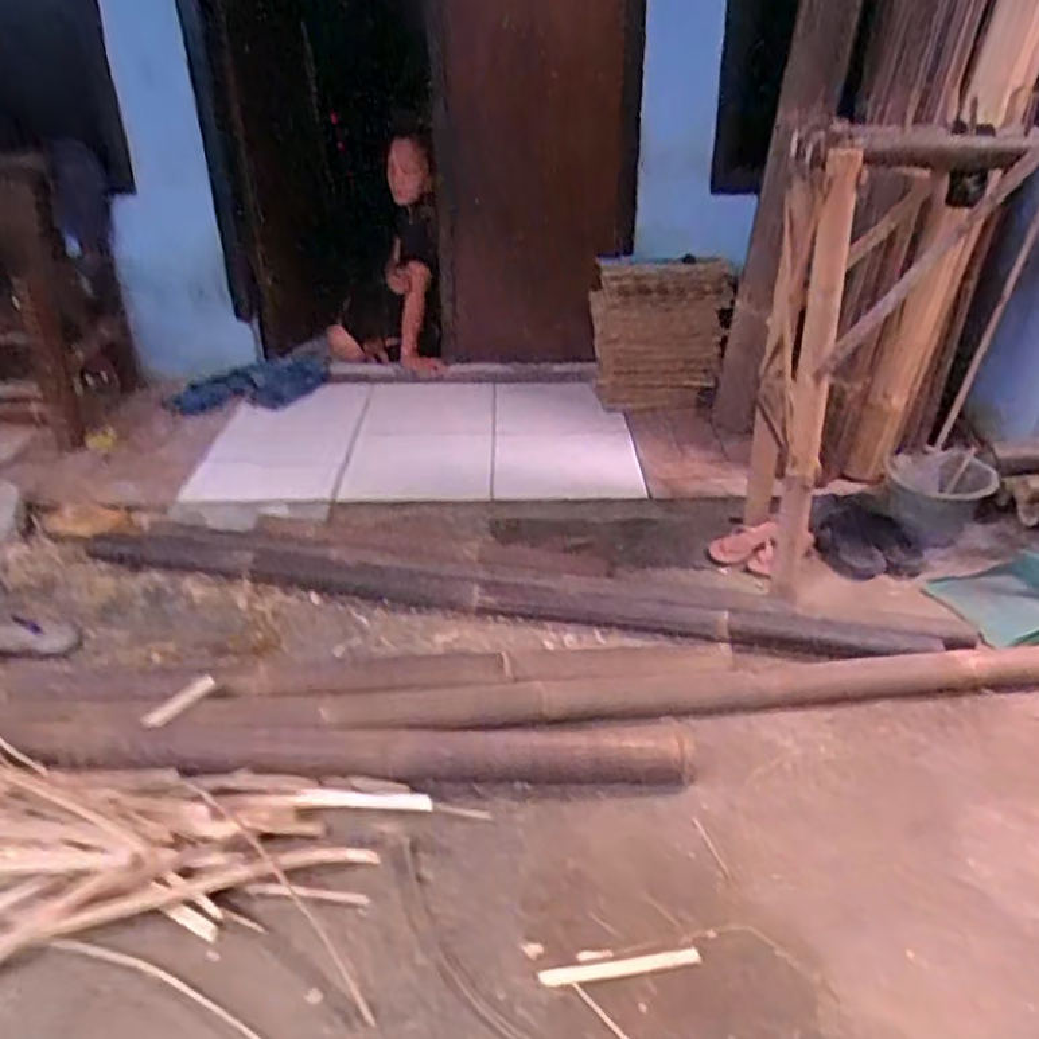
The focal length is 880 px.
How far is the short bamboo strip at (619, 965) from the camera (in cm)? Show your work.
Edges: (538, 980), (700, 955)
True size ≈ 22.3 cm
Apparent size = √((700 - 538)² + (980 - 955)²) = 164 px
Distance = focal length × true size / apparent size = 880 × 22.3 / 164 = 119.7 cm
